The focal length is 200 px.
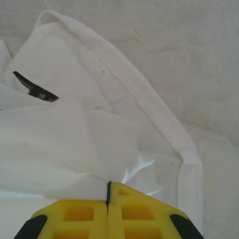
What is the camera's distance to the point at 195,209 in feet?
0.807

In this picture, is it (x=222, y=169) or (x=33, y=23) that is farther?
(x=33, y=23)

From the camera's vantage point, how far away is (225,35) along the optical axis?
293 mm

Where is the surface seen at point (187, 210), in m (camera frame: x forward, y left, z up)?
(0.246, -0.083, -0.113)

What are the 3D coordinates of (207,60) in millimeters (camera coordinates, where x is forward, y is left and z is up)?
(287, -125, 84)

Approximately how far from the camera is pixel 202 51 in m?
0.290

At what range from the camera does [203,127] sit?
0.876 feet

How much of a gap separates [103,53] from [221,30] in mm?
176

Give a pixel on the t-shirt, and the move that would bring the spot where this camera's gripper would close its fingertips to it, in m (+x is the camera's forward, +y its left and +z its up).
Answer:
(72, 89), offset (0.182, 0.062, 0.078)

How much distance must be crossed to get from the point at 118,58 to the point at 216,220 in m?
0.251

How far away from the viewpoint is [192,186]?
9.91 inches

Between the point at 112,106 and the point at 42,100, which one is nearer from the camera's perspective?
the point at 42,100

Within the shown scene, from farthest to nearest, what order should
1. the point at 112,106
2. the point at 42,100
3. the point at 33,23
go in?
the point at 33,23, the point at 112,106, the point at 42,100

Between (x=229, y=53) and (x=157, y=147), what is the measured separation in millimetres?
170

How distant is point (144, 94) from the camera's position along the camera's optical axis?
0.282m

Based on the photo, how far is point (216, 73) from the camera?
0.282 m

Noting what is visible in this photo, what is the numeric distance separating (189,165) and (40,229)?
0.233 metres

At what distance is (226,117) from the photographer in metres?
0.268
